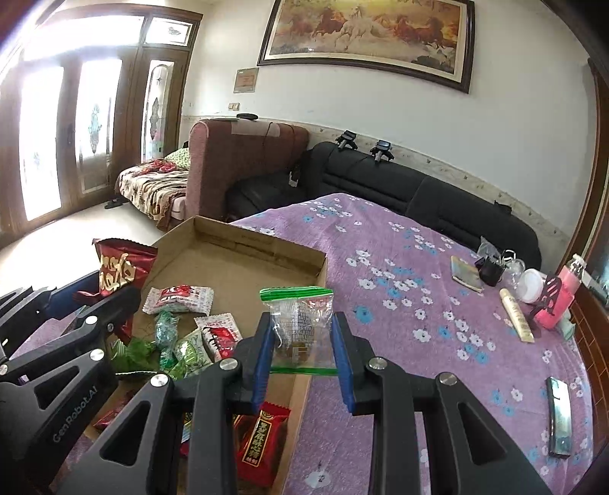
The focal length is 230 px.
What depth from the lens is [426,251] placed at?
48.8 cm

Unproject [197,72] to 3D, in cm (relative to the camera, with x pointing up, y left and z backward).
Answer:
(242.3, 138.5, -209.5)

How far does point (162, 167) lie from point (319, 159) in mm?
1509

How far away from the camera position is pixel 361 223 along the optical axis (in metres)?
0.54

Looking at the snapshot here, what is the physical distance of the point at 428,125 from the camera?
50.54 inches

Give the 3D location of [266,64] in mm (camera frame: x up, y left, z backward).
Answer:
(1856, 361, -1664)

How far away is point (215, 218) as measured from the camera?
4.538ft

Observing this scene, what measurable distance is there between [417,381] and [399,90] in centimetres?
186.2

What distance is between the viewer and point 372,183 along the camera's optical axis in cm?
140.2

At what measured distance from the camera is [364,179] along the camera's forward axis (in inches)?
55.93

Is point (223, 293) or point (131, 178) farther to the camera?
point (131, 178)

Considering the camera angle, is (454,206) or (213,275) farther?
(454,206)

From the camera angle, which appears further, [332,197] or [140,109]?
[140,109]

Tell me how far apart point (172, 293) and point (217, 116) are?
2.76 m

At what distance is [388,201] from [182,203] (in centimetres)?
131.9

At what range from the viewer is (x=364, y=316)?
278 millimetres

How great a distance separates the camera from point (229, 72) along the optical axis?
1.90m
